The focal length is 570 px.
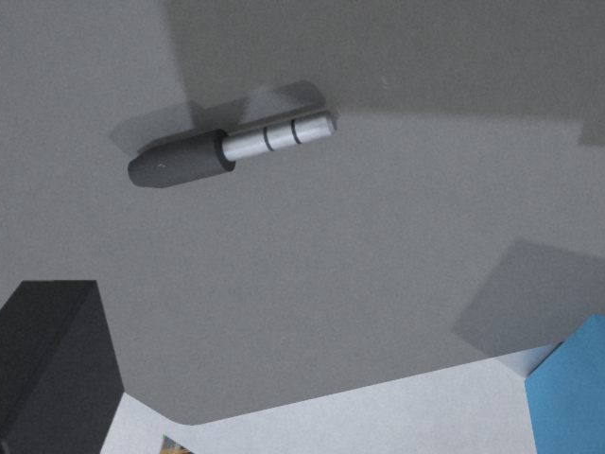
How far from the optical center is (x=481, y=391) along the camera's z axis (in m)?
0.236

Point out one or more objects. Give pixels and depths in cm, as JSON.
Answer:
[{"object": "plug", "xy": [222, 150], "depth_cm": 14.5}, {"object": "block", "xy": [600, 393], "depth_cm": 17.6}]

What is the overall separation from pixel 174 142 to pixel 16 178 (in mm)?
57

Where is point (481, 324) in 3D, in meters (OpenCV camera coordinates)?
(0.064, 0.035, 0.200)

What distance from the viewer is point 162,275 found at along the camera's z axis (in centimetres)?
19.9

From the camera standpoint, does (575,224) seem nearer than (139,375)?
Yes

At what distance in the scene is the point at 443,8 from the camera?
0.120 meters

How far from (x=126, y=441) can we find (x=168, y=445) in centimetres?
54.1

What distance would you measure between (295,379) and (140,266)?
8.7cm

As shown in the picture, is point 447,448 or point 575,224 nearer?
point 575,224

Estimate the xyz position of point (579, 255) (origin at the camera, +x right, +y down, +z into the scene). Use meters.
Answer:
(0.084, 0.009, 0.170)

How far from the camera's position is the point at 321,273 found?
18.9 centimetres

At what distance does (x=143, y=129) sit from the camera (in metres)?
0.153

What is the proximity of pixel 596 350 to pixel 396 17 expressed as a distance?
0.129 meters

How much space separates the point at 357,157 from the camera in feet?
0.498

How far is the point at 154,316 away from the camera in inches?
8.58

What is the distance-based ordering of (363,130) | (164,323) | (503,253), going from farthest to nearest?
(164,323), (503,253), (363,130)

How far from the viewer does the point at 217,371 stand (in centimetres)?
24.4
